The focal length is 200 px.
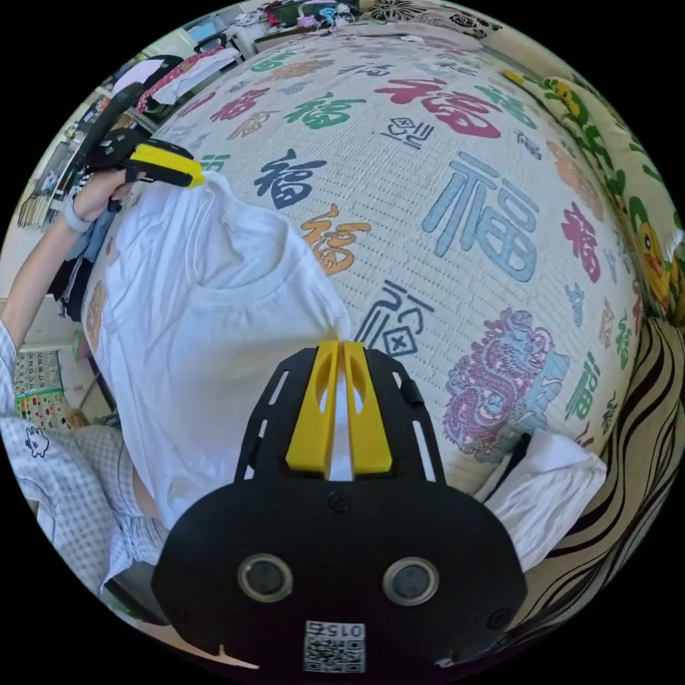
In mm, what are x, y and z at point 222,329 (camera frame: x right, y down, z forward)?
(-121, -18, 185)

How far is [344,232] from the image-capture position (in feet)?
0.533

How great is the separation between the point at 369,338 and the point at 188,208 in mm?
293

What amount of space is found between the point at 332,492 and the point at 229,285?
0.202 metres

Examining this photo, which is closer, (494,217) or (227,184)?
(494,217)

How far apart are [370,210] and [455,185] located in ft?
0.324

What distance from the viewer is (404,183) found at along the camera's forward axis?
0.151 m

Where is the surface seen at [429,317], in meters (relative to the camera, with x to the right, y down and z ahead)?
(0.075, -0.025, 0.159)

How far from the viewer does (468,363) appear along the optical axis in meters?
0.158

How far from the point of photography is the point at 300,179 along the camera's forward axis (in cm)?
16.2

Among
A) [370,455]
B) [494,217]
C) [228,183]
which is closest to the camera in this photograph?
[370,455]

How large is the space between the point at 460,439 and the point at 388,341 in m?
0.123

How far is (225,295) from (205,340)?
0.176ft

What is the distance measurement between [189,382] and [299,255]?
19.3cm

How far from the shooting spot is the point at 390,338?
0.542ft

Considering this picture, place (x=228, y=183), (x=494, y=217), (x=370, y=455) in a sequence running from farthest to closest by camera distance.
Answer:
1. (x=228, y=183)
2. (x=494, y=217)
3. (x=370, y=455)

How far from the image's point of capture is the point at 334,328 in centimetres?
17.0

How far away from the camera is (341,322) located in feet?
0.553

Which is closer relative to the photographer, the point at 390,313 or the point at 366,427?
the point at 366,427

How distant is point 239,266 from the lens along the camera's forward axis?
178mm

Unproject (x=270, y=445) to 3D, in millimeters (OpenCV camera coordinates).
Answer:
(-25, 35, 63)

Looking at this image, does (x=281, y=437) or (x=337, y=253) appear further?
(x=337, y=253)

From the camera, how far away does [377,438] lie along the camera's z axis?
0.066 meters
